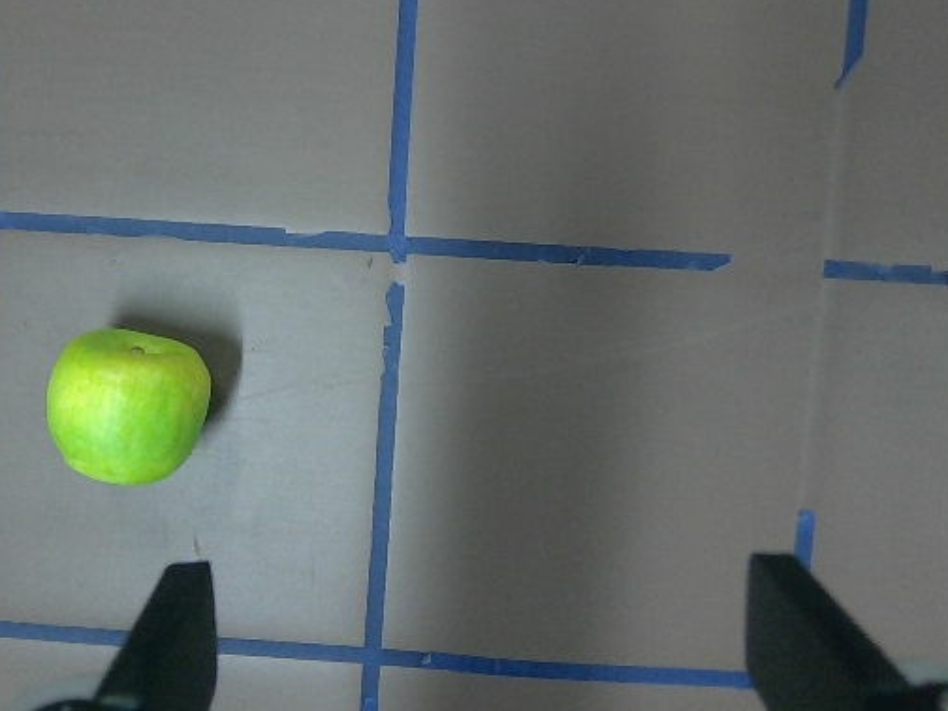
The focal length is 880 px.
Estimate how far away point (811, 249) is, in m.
0.476
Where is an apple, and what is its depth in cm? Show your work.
Location: (128, 392)
Edges: (48, 392), (201, 422)
Apparent span = √((201 - 48)² + (422 - 392)²) = 156 px
Actual span ≈ 7.7 cm
Depth = focal length · actual span / apparent span = 880 · 7.7 / 156 = 43.4 cm
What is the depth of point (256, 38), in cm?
47.2
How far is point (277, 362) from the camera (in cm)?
49.3
